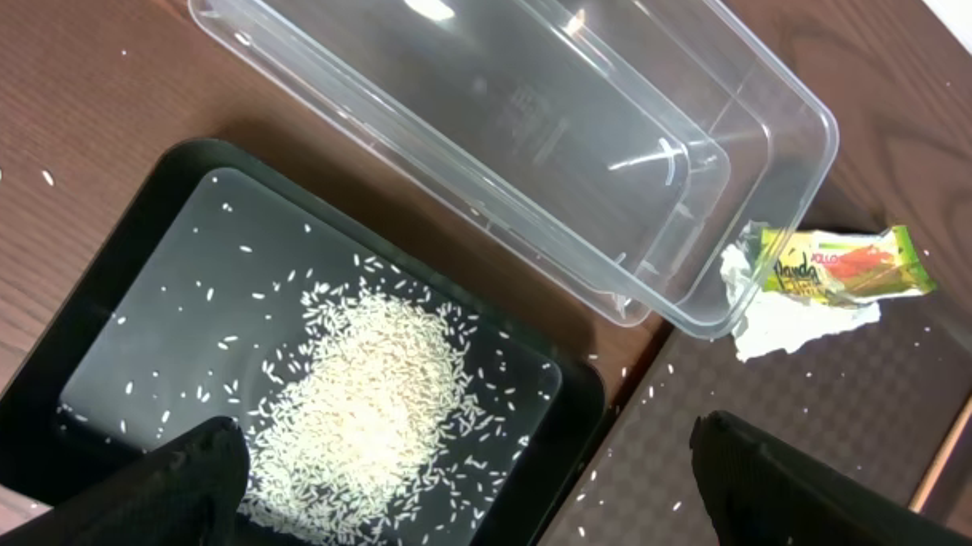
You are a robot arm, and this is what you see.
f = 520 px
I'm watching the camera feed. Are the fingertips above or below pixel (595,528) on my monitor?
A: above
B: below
A
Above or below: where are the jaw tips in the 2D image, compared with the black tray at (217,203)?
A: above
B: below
B
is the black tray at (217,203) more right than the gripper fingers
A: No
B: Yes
A
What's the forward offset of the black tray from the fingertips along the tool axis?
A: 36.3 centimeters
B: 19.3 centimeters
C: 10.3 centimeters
B
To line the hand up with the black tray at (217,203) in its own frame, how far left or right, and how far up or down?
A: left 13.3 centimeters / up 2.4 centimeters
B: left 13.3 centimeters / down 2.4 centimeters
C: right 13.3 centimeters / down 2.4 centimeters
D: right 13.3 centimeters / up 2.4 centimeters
B
